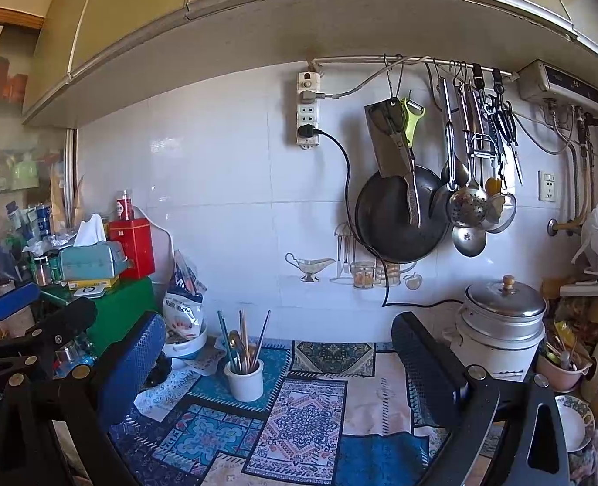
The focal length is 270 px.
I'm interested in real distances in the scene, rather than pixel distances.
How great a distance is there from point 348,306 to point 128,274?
0.699m

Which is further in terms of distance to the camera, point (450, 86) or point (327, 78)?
point (327, 78)

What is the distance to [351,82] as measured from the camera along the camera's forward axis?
59.2 centimetres

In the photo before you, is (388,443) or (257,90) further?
(257,90)

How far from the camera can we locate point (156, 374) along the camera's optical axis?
0.588 meters

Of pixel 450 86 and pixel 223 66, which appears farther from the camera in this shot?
pixel 223 66

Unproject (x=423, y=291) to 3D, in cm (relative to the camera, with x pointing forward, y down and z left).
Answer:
(67.7, 13.3, -34.6)

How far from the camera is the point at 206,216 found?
2.478 ft

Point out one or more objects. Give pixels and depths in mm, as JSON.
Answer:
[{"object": "patterned mat", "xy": [297, 422], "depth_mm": 519}]

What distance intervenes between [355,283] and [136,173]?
2.581 ft

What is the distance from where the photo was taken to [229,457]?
0.406 metres

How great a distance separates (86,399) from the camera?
0.049m

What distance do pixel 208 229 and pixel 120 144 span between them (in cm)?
49.0

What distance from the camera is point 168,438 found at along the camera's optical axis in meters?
0.425

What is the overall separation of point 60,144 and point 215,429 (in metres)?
1.218

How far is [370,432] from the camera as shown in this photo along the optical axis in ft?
1.544

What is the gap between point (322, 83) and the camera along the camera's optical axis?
60.5cm

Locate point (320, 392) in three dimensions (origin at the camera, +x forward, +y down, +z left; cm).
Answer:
(62.0, 38.9, -6.3)
